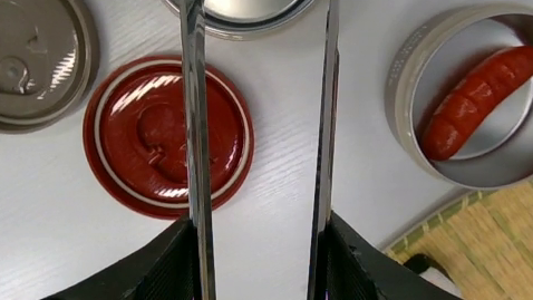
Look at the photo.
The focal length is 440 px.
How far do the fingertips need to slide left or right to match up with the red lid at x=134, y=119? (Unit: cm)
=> It's 8.9 cm left.
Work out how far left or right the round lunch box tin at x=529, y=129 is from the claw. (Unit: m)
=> Roughly 0.186 m right for the round lunch box tin at x=529, y=129.
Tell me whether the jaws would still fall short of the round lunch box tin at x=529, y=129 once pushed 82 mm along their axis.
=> yes
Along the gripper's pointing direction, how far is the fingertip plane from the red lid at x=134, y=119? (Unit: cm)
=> 13.3 cm or so.
